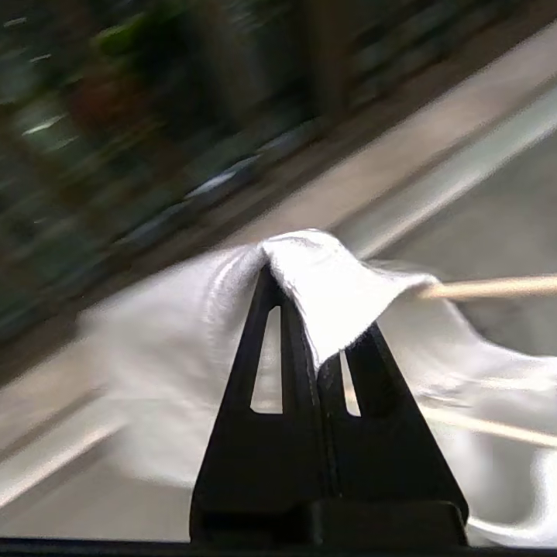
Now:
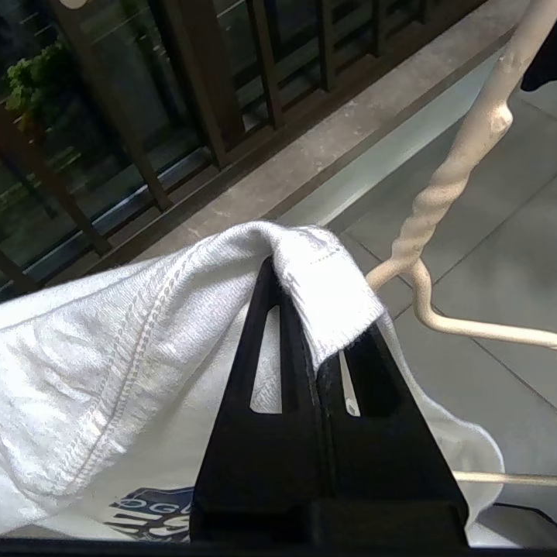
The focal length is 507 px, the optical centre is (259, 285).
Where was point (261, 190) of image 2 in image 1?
[372, 170]
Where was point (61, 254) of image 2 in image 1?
[159, 227]
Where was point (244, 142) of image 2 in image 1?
[358, 115]
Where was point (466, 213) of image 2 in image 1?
out of view
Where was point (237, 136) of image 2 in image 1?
[349, 109]
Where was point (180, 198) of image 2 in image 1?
[285, 175]
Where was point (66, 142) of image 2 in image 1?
[171, 109]
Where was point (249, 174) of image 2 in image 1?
[357, 152]
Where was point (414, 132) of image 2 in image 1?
[545, 112]
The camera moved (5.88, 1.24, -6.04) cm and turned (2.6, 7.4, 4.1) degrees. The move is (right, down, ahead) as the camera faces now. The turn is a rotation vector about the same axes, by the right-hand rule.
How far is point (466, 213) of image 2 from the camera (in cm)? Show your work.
In image 1: out of view, so can't triangulate
Depth ≈ 115.0 cm
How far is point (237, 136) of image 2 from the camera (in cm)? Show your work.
In image 1: (349, 109)
Lens distortion: small
Corrected for the turn = (349, 109) rotated by (-2.6, -7.4, -4.1) degrees = (270, 133)
Shift in x = 270 − 237 = 33 px
Pixels from centre = 270 − 259 = 11 px
Depth = (focal length × move right − pixels from centre × move ahead) ÷ shift = (507 × 5.88 − 11 × (-6.04)) ÷ 33 = (2981.16 − (-66.44)) ÷ 33 = 3047.6 ÷ 33 = 92.4 cm
